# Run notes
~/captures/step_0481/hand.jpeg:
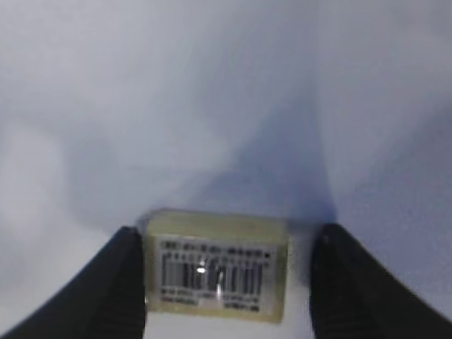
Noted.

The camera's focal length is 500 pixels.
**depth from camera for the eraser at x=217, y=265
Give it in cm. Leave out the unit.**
11.3

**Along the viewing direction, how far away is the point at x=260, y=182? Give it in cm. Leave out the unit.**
11.9

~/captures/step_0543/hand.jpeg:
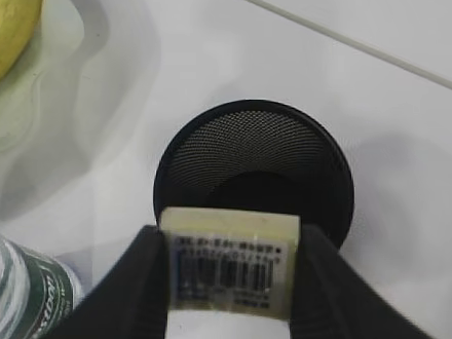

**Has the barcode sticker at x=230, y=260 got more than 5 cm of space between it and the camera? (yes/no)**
Yes

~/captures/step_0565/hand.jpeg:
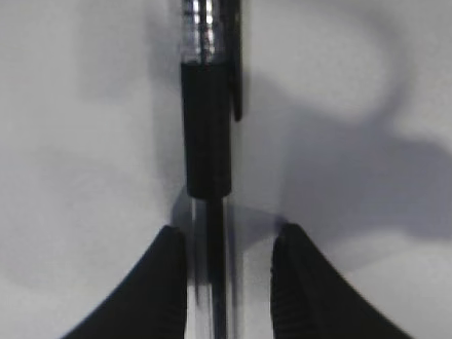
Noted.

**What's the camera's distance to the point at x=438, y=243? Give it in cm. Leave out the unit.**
11.8

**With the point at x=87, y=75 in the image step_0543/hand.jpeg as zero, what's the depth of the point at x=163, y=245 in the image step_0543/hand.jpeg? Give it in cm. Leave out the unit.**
-25.7

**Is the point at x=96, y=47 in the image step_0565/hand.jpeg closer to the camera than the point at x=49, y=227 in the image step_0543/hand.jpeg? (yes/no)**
Yes

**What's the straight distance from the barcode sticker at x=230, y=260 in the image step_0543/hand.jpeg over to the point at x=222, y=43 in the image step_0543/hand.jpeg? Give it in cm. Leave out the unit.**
27.0

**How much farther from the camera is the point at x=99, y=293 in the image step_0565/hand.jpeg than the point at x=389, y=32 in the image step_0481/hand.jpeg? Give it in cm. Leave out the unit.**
2.9

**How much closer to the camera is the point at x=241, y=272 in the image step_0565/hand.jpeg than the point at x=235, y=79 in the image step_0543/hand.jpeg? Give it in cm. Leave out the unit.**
22.1

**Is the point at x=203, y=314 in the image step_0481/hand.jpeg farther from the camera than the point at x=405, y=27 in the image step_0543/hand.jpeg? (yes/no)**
No

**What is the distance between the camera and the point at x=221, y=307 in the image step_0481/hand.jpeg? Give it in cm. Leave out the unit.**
11.5

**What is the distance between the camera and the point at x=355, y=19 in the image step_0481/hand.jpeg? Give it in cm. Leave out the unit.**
10.3

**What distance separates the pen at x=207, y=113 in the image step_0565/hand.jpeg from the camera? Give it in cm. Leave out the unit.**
10.3

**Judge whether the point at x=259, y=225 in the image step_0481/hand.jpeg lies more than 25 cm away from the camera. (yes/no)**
No

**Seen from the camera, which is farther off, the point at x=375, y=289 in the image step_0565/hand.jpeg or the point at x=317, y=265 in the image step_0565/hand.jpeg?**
point at x=375, y=289 in the image step_0565/hand.jpeg

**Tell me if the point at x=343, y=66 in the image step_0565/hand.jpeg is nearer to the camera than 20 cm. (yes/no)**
Yes

